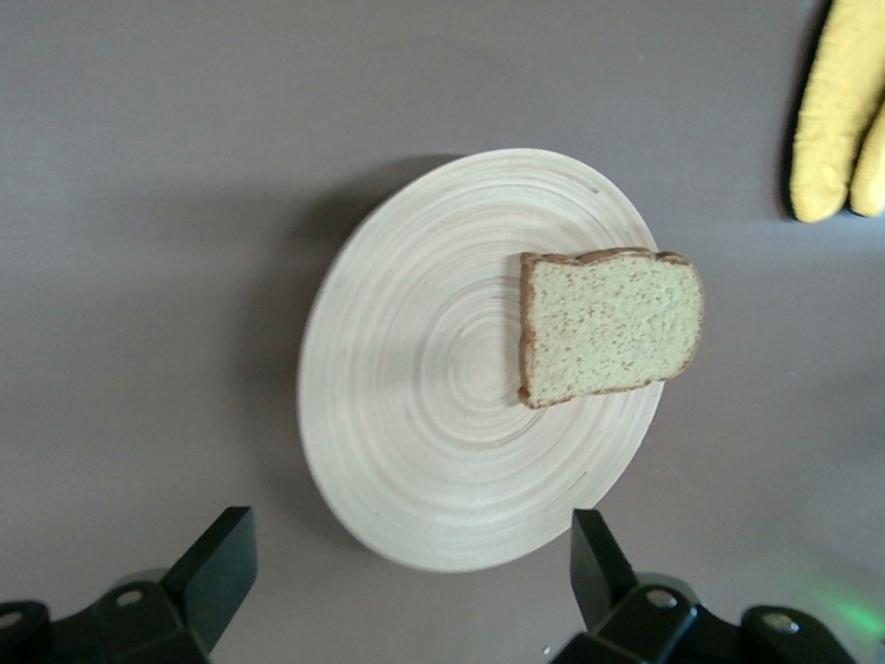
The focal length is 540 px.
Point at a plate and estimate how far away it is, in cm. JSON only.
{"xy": [450, 477], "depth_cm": 40.2}
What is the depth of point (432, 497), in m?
0.39
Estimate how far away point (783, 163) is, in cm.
52.2
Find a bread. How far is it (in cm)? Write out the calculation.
Position in the image: (613, 317)
Edge pixels: (606, 250), (614, 391)
Apparent span = √((614 - 606)² + (391 - 250)²) = 141 px
True span ≈ 11.2 cm
Depth = focal length · true span / apparent span = 540 · 11.2 / 141 = 42.9 cm
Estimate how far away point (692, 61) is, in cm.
44.1
